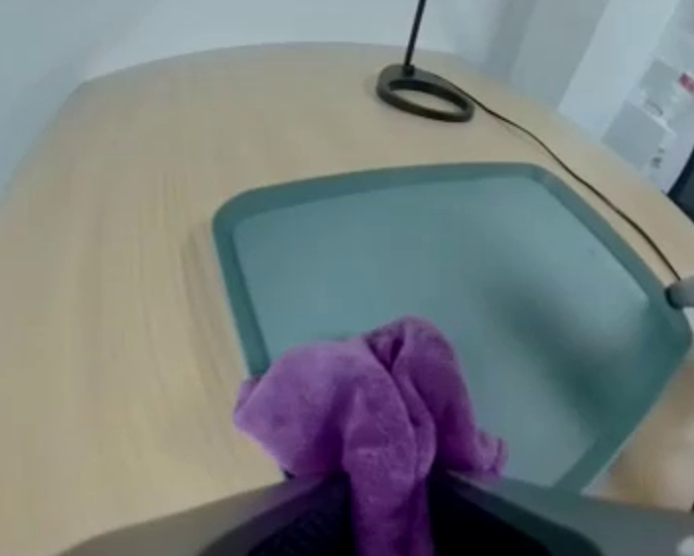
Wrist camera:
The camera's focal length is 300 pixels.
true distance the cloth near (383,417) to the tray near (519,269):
0.16 m
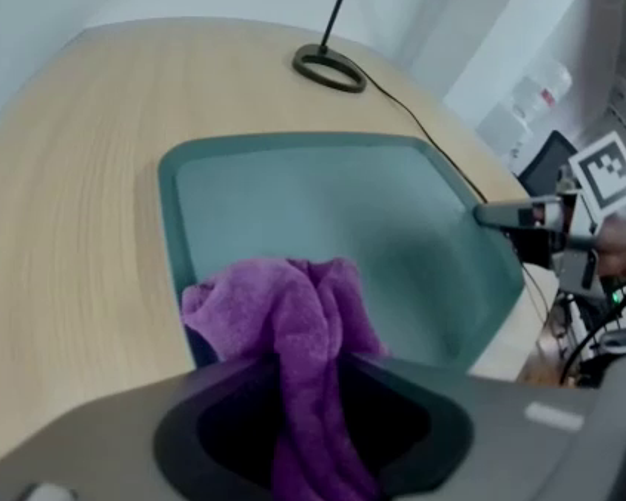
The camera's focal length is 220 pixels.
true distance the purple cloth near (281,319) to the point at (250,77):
0.33 m
